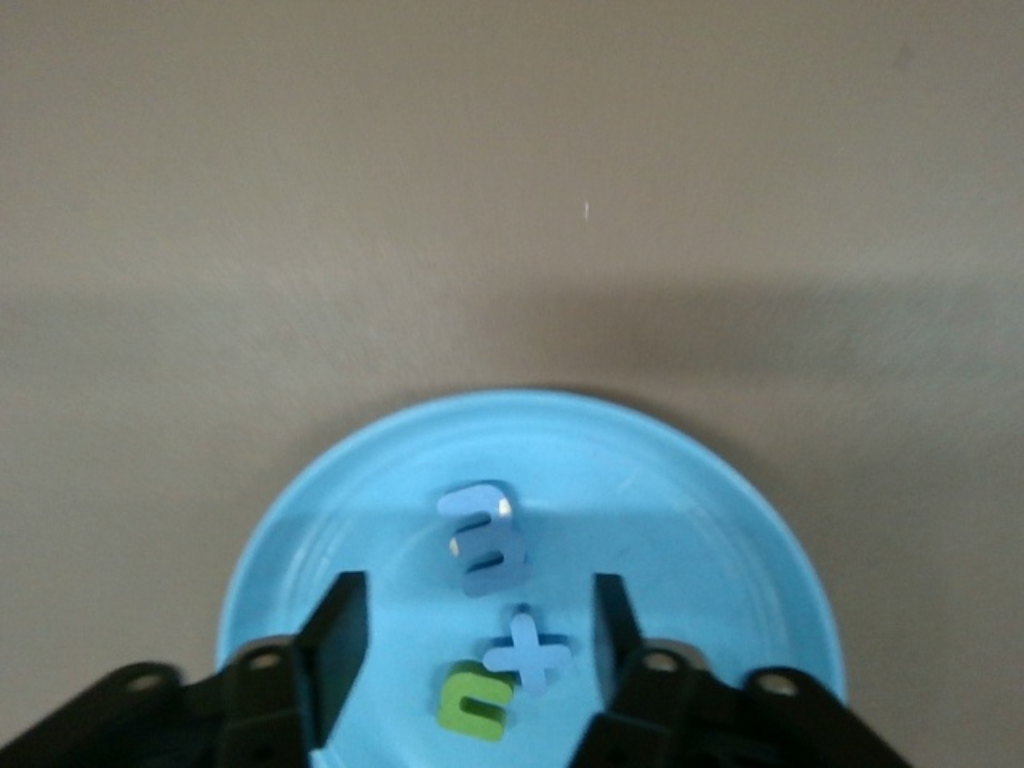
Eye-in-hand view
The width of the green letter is 2.3 cm.
